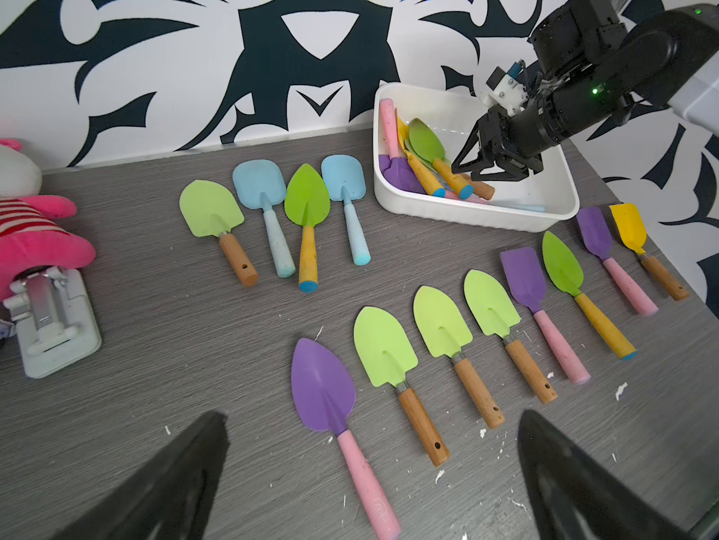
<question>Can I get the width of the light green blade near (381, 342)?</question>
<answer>Looks like 70mm.</answer>
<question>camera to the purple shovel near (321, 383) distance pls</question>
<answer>Its depth is about 363mm.</answer>
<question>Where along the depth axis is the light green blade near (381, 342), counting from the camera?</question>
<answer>It's roughly 407mm from the lens.</answer>
